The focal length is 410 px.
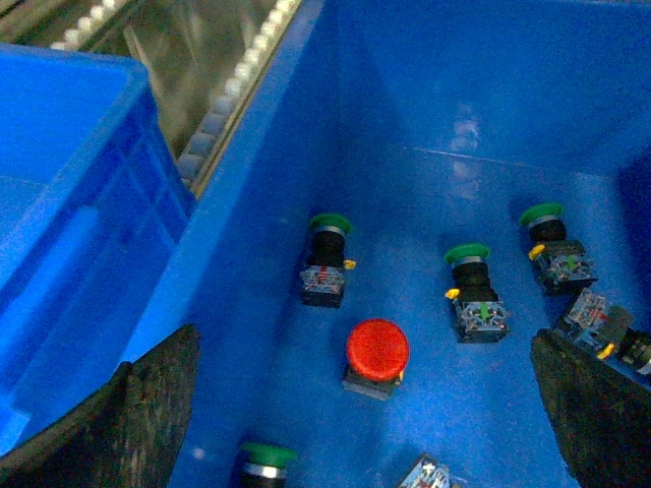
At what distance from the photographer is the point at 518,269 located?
0.367 meters

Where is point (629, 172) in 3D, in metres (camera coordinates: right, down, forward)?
(0.305, -0.079, 0.404)

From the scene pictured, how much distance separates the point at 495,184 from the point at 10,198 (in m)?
0.482

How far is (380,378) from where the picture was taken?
0.819 feet

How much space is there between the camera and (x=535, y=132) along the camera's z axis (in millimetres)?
402

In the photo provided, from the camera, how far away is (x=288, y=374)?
313 millimetres

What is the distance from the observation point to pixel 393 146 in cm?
45.6

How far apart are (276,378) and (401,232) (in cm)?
18.2

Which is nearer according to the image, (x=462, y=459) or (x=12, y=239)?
(x=12, y=239)

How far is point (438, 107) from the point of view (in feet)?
1.327

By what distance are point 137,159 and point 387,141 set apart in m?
0.273

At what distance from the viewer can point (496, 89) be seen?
0.377 meters

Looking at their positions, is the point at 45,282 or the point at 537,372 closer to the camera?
the point at 537,372

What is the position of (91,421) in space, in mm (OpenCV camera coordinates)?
(-39, 29, 67)

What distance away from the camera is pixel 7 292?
18.3cm

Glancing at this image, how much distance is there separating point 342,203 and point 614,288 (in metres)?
0.256

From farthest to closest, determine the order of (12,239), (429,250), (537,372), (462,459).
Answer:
(429,250)
(462,459)
(12,239)
(537,372)

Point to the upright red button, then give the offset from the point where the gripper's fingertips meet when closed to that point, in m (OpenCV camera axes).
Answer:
(376, 349), offset (0.023, 0.041, 0.155)
